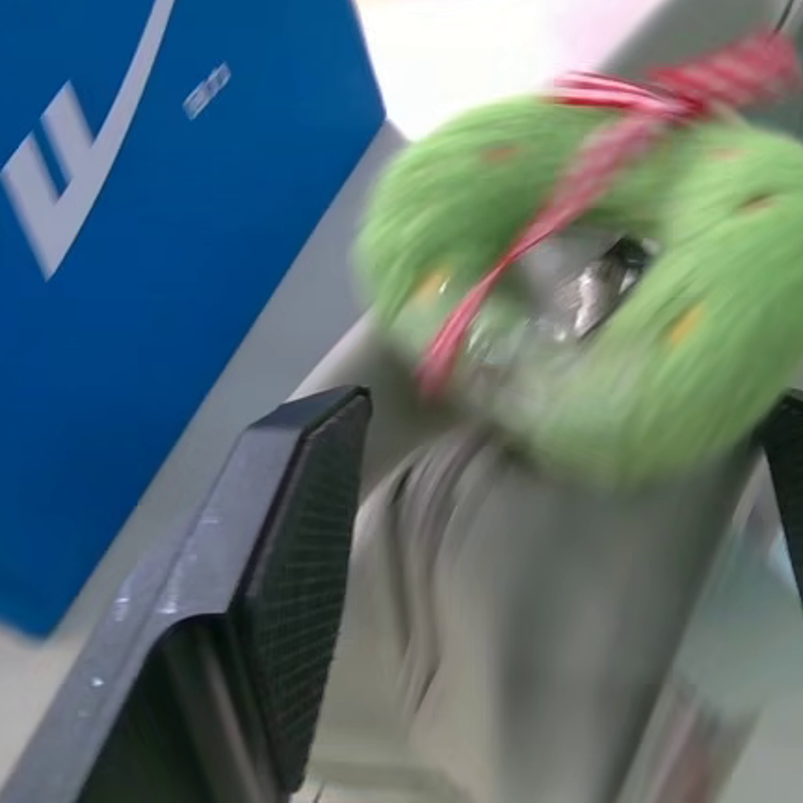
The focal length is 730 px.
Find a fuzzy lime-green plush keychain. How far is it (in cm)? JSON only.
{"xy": [744, 216], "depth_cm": 8.4}
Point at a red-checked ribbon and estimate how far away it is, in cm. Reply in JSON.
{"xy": [699, 92], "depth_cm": 10.0}
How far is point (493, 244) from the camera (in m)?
0.098
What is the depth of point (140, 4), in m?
0.246
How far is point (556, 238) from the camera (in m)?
0.096
